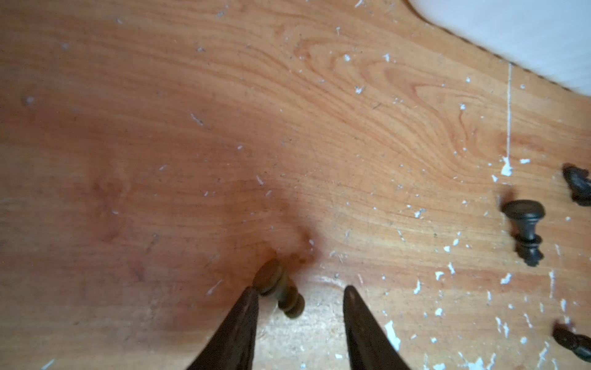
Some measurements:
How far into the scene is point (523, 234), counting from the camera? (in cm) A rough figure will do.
14 centimetres
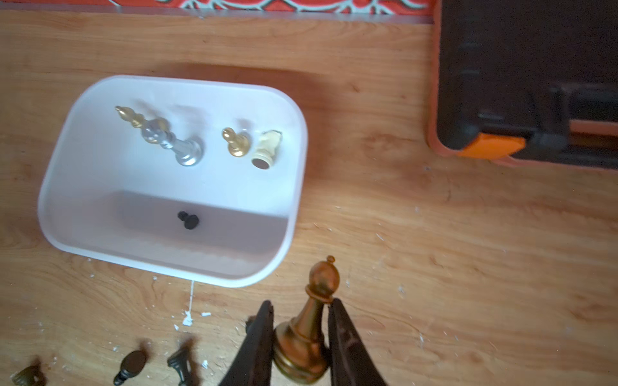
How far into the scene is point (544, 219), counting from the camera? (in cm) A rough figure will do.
21 centimetres
